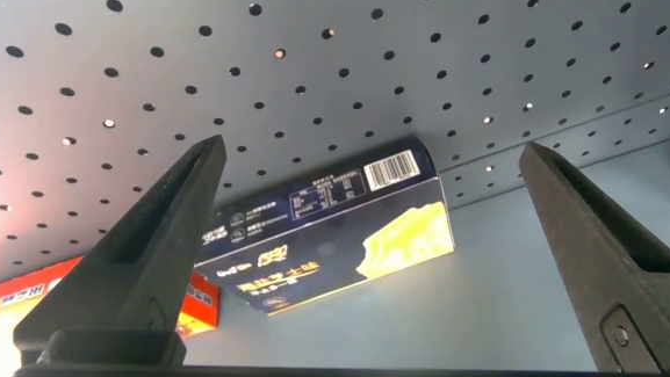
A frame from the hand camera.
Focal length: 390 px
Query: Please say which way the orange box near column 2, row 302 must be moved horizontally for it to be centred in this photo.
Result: right
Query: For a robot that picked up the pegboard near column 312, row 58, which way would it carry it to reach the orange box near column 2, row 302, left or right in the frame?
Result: left
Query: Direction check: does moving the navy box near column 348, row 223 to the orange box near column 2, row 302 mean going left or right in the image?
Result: left
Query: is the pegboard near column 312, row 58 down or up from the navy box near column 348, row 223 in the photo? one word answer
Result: up
